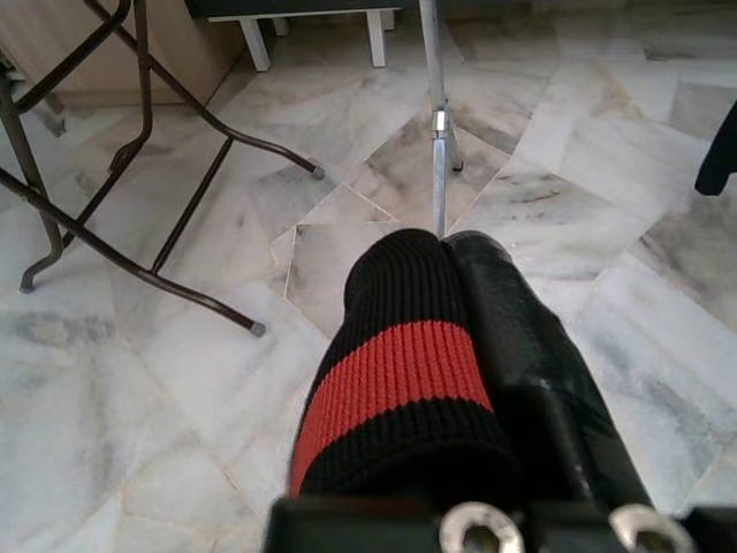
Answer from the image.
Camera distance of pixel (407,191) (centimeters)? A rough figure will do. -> Its depth is about 108 centimeters.
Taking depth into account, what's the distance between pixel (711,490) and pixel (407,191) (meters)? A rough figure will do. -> Just about 0.76 meters.
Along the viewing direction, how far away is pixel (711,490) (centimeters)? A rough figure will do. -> Looks like 65 centimeters.
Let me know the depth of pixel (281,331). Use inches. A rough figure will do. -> Maybe 35 inches.
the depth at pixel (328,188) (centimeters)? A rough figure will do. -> 112 centimeters, roughly.
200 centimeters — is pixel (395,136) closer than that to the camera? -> Yes
